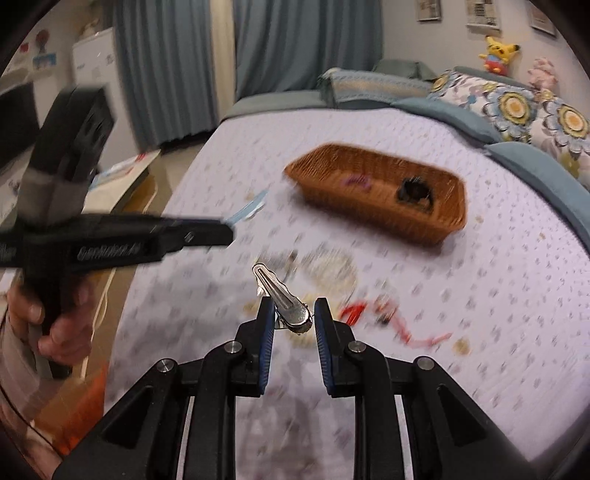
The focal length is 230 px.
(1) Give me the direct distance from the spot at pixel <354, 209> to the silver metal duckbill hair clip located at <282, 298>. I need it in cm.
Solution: ~23.2 cm
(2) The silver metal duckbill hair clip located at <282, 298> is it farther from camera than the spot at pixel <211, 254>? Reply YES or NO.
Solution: NO
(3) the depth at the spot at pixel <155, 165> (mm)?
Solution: ~913 mm
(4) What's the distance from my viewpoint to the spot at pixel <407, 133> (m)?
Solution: ~0.698 m
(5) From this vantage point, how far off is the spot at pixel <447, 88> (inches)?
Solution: ~31.4 in
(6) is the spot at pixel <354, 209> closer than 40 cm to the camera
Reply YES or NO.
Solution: YES
